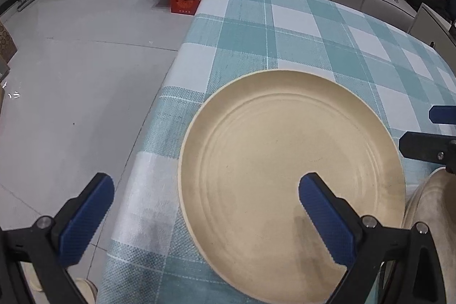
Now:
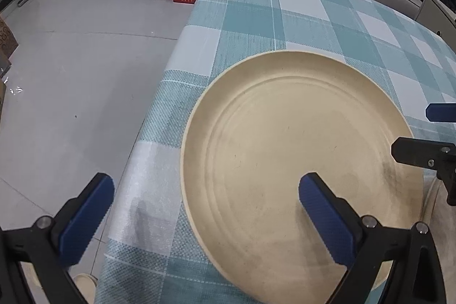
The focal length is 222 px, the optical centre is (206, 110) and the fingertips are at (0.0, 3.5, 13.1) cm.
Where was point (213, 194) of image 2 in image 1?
[208, 200]
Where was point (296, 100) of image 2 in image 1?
[286, 115]
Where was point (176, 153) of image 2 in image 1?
[174, 163]
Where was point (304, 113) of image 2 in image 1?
[293, 127]
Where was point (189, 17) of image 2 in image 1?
[186, 34]
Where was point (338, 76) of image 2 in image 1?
[327, 93]
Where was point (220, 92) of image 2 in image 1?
[215, 107]
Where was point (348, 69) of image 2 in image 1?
[336, 87]
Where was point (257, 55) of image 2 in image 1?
[250, 74]
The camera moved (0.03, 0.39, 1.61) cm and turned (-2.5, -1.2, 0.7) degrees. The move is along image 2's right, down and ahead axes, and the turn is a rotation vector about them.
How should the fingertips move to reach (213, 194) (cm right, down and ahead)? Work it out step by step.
Match in image 1: (208, 200)
Lens distortion: small
Corrected for the turn = (208, 200) rotated by (2.5, 1.2, -0.7) degrees = (214, 189)
Disparity in y = 189 - 194 = -5 px, too small to triangulate
Depth: about 13.1 cm
Right of the camera: about 0.4 cm
Down from the camera: about 5.2 cm
From the fingertips = (right, down, depth) - fingertips = (0.4, 5.2, 13.1) - (0.0, 3.5, 13.1) = (0.4, 1.7, 0.0) cm
Between the fingers? maybe
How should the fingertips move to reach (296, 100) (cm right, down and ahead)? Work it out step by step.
Match in image 1: (286, 115)
Lens distortion: small
Corrected for the turn = (286, 115) rotated by (2.5, 1.2, -0.7) degrees = (291, 104)
Disparity in x = 291 - 296 = -5 px, too small to triangulate
Depth: about 17.4 cm
Right of the camera: about 7.5 cm
Down from the camera: about -0.8 cm
From the fingertips = (right, down, depth) - fingertips = (7.5, -0.8, 17.4) - (0.0, 3.5, 13.1) = (7.5, -4.3, 4.3) cm
Between the fingers? no
